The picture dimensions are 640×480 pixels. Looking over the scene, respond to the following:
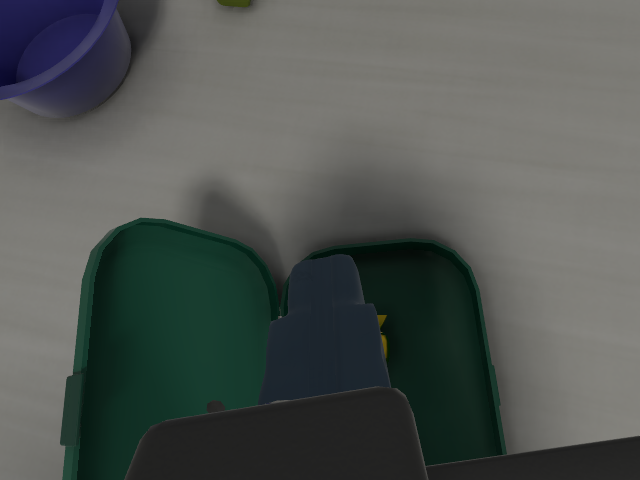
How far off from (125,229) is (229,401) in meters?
0.09

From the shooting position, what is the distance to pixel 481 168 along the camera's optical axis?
276mm

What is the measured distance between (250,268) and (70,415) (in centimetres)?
11.1

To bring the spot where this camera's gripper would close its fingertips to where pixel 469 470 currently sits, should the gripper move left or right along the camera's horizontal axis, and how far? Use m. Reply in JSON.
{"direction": "right", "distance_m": 0.017}

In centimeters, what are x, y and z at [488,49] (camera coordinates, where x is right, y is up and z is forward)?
(10.4, 11.8, 29.9)

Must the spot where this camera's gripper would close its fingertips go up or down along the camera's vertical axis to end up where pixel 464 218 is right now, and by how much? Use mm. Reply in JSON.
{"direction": "up", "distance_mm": 29}

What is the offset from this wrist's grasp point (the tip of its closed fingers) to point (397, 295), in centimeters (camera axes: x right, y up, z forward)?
(3.8, -1.2, 10.1)

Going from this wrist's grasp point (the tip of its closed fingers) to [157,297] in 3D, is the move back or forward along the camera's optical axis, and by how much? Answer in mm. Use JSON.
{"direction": "forward", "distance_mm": 46}

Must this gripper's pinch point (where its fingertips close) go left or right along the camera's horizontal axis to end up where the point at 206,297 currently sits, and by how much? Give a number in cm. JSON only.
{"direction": "left", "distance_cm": 5.6}

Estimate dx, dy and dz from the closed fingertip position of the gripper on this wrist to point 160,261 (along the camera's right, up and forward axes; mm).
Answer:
(-72, 8, 52)

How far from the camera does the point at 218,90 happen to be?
0.32m

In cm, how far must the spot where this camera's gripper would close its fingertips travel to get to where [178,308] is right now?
8.5

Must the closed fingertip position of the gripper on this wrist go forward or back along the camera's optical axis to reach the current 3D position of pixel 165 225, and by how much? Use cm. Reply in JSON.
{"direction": "forward", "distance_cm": 5.1}

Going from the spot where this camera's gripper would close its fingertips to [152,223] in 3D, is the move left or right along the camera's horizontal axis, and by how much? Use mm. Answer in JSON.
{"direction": "left", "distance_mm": 73}

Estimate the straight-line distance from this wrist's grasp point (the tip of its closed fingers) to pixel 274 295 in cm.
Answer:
9.7

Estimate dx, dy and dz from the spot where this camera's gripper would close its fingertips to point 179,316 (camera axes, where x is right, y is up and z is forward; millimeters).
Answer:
(-64, -16, 53)

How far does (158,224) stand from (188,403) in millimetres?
76

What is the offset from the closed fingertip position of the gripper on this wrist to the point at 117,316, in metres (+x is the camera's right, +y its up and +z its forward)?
(-0.082, -0.012, 0.030)

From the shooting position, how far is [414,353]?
248mm

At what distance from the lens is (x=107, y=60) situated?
30.6 cm
